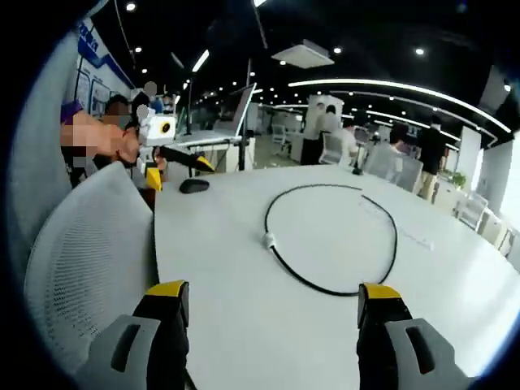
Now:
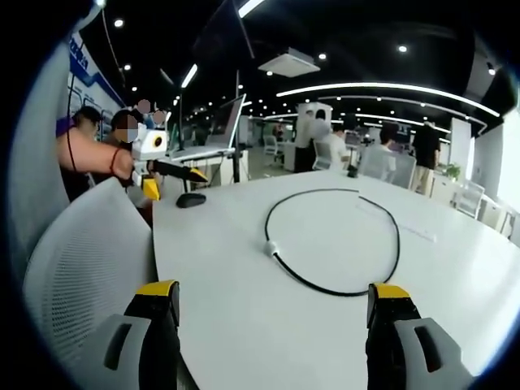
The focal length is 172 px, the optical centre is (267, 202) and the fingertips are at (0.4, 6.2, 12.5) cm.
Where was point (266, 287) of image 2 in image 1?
[262, 279]
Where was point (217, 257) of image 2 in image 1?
[217, 245]
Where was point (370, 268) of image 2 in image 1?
[364, 269]
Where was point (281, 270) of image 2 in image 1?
[277, 264]
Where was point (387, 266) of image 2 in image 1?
[382, 268]
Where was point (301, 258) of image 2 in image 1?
[298, 253]
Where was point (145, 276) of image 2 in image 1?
[144, 263]
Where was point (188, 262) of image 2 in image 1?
[188, 249]
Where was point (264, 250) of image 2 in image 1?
[262, 243]
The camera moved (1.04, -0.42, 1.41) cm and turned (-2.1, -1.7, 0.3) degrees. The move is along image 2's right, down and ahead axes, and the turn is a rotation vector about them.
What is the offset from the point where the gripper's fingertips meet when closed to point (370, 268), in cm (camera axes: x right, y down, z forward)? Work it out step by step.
Match in image 1: (364, 269)
Lens distortion: too large to triangulate
Depth by eye: about 26.0 cm
Right of the camera: about 18.8 cm
Down from the camera: about 12.2 cm
Offset = (right, down, depth) - fingertips = (18.8, 12.2, 26.0) - (0.4, 6.2, 12.5) = (18.4, 6.0, 13.5) cm
Would closing now pinch that exact spot? no
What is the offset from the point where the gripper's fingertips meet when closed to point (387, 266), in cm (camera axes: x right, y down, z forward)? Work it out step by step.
Match in image 1: (382, 268)
Lens distortion: too large to triangulate
Depth by eye: about 25.6 cm
Right of the camera: about 23.0 cm
Down from the camera: about 12.5 cm
Offset = (right, down, depth) - fingertips = (23.0, 12.5, 25.6) - (0.4, 6.2, 12.5) = (22.6, 6.3, 13.1) cm
Would closing now pinch that exact spot? no
